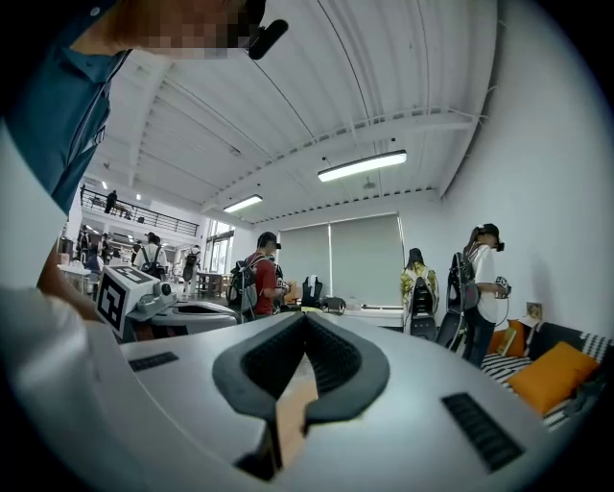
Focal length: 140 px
By my estimate, the point at (229, 150) is 1.76 m from the camera.
The nearer to the camera, of the point at (311, 272) and the point at (394, 303), is the point at (394, 303).
Of the point at (254, 151) and the point at (252, 296), the camera is farther from the point at (254, 151).
